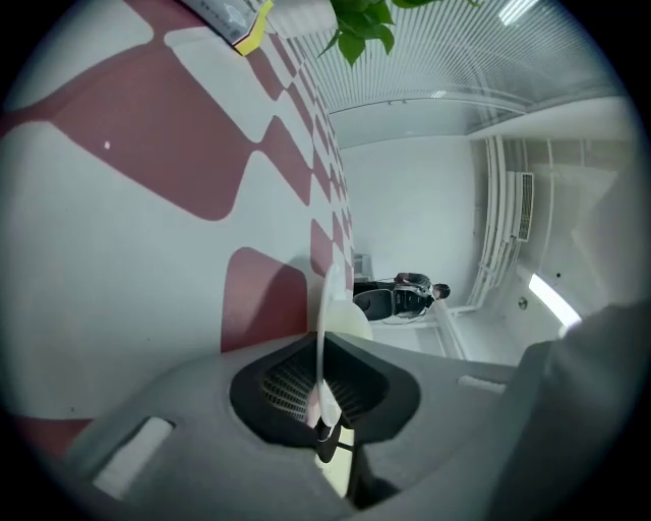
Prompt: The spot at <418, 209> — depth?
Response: Looks like 220.5 cm.

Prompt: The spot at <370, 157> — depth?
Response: Looks like 197.7 cm.

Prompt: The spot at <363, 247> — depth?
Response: Looks like 269.9 cm.

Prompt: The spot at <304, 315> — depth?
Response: Looks like 13.8 cm.

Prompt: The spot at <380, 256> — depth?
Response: Looks like 270.9 cm.

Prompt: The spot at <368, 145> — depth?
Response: Looks like 187.4 cm.

